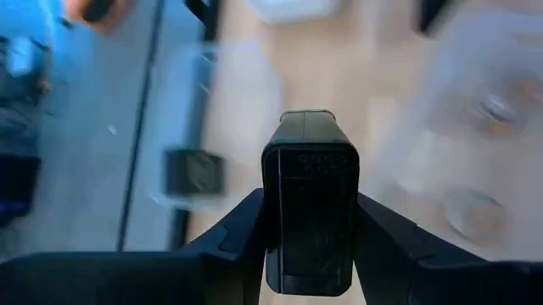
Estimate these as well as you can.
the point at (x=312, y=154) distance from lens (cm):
8.1
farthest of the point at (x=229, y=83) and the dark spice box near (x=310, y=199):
point at (x=229, y=83)
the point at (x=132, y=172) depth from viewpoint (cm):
165.0
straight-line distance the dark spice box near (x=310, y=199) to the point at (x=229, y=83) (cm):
34.9
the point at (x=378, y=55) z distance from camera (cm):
31.9
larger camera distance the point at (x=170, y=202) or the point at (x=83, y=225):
point at (x=83, y=225)
